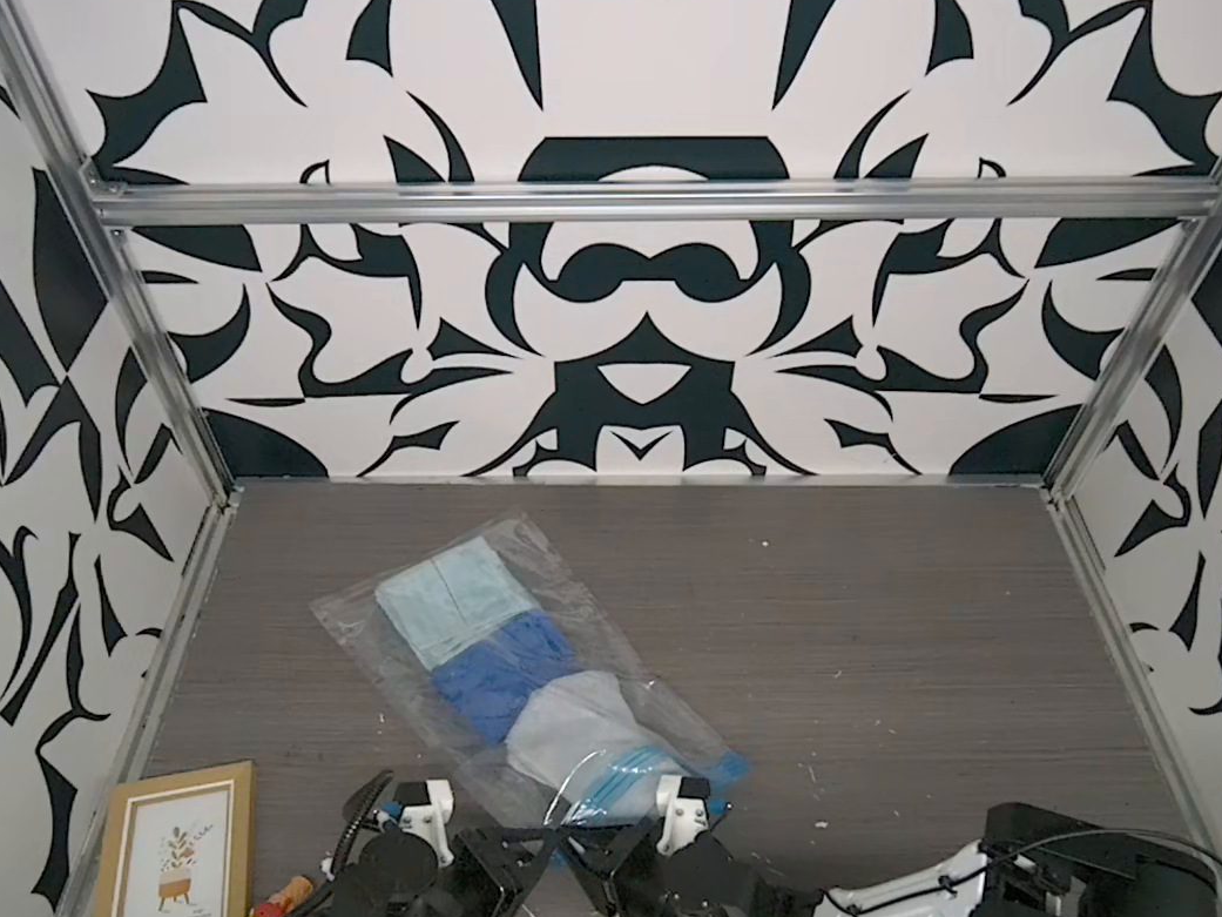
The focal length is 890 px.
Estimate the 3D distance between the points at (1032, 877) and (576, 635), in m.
0.603
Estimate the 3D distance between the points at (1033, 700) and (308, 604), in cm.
85.3
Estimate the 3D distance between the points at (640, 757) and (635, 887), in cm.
12.3
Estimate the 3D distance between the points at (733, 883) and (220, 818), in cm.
55.4
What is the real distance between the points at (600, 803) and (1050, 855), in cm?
42.1
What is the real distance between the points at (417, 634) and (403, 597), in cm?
5.9
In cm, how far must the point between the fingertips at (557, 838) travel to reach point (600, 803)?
5.1
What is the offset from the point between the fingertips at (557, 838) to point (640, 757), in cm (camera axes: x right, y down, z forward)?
7.7, -7.5, -0.1
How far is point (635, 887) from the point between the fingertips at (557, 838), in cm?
11.0
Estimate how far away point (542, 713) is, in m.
0.924
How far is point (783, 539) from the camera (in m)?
1.188
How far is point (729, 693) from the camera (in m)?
1.016
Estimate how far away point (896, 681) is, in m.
1.034
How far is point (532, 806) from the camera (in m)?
0.828
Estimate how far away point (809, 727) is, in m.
0.991
